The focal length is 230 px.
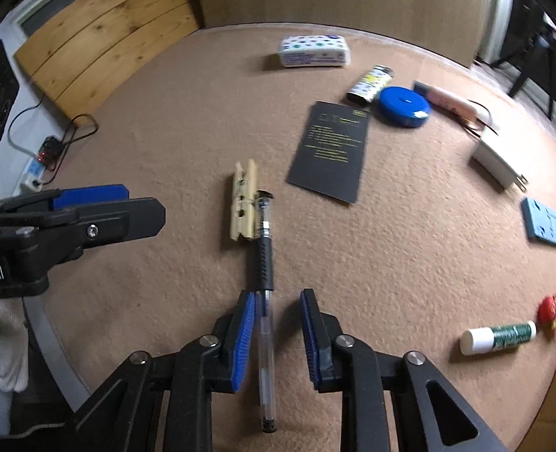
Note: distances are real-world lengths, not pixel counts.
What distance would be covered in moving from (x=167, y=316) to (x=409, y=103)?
0.832ft

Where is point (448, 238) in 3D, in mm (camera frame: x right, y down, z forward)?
(112, 7, 124)

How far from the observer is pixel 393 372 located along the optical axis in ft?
0.20

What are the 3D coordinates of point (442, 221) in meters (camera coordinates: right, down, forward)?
(0.111, -0.004, 0.129)

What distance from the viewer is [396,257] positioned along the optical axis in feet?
0.41

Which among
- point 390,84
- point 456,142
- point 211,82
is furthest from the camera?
point 211,82

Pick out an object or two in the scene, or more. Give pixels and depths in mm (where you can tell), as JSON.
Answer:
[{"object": "glue stick", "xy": [499, 336]}, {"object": "tape measure", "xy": [404, 106], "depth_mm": 160}, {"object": "tissue pack", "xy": [315, 52], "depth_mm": 200}, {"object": "card", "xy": [330, 152], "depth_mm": 164}, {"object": "lighter", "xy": [370, 84], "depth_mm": 181}, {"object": "pen", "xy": [266, 307], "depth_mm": 121}]

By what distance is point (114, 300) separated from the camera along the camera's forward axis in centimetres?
14.5

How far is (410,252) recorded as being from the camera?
0.13 m

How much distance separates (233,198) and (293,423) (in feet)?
0.48

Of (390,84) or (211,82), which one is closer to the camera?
(390,84)

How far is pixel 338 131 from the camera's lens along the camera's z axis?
0.17 m

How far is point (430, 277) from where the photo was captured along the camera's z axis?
11.7cm

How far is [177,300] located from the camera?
138 millimetres

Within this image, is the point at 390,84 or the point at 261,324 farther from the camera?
the point at 390,84

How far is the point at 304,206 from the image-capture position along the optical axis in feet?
0.49

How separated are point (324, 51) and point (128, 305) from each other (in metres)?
0.30
